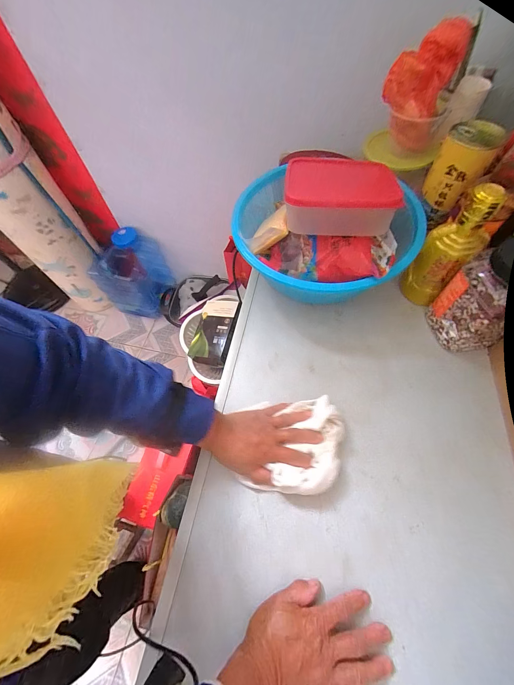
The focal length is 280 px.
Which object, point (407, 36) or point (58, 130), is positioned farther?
point (58, 130)

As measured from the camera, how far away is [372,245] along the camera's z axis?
45.2 cm

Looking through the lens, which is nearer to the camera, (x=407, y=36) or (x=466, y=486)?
(x=466, y=486)

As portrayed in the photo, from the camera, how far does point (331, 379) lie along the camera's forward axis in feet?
1.577

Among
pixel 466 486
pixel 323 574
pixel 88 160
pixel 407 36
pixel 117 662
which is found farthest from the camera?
pixel 88 160

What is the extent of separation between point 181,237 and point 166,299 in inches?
12.87

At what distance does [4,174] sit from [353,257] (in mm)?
1129

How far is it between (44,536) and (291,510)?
317mm

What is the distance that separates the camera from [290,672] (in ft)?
0.940

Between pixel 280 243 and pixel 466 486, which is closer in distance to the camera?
pixel 466 486

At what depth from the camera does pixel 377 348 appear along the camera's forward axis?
50.6 cm

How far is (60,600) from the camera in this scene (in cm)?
15.3

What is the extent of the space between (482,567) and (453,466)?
0.117 metres

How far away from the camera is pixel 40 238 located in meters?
1.074

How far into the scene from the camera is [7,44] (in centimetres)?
75.5

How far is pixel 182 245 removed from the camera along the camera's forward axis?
50.91 inches

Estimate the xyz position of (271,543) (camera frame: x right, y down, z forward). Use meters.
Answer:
(0.020, 0.275, 0.380)

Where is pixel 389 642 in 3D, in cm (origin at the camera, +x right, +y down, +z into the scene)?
(15.3, 34.5, 32.0)

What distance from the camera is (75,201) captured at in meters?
1.163

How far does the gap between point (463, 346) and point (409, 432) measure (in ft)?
0.580

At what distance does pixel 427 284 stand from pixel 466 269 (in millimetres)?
65

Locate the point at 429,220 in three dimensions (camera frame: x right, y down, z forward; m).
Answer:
(0.337, -0.238, 0.543)

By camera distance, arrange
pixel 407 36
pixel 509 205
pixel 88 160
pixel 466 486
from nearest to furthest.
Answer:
pixel 466 486 < pixel 509 205 < pixel 407 36 < pixel 88 160
